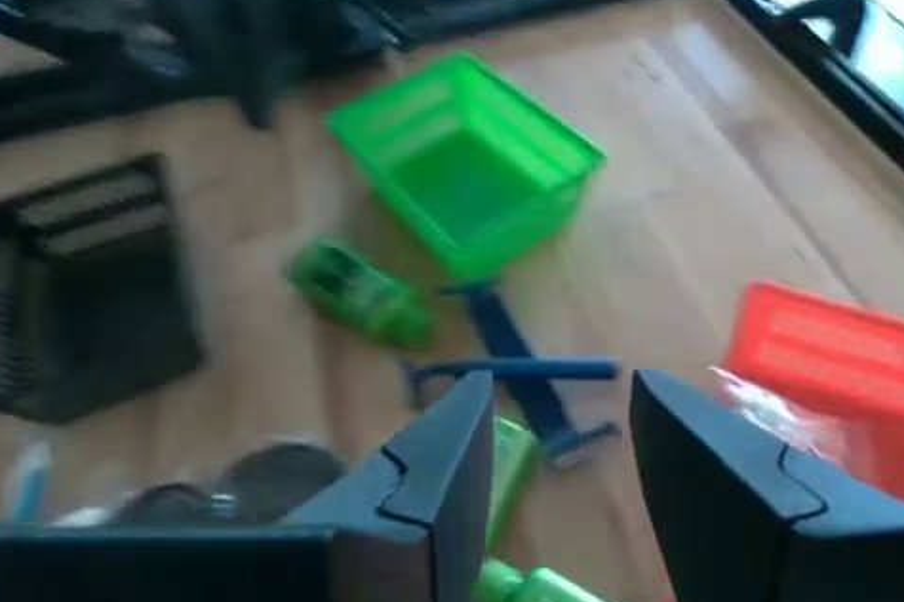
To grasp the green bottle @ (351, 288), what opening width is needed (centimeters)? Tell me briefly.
A grasp on the green bottle @ (351, 288) requires a jaw opening of about 4 cm.
